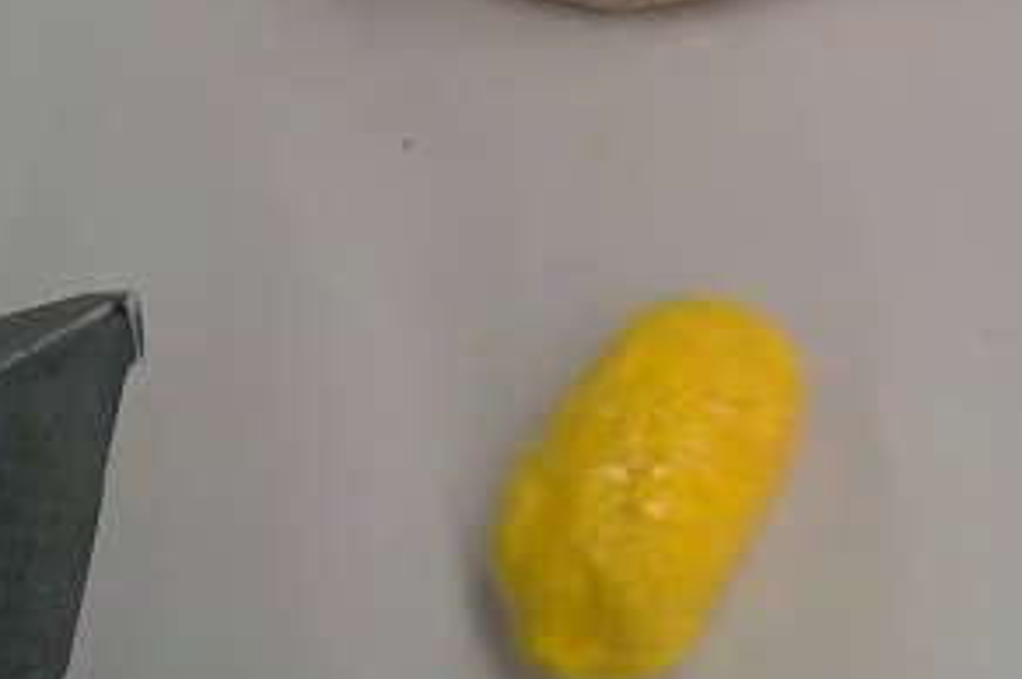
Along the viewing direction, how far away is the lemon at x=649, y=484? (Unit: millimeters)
Approx. 231 mm

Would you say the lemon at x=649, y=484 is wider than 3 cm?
Yep

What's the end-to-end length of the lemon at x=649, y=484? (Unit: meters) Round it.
Approx. 0.08 m

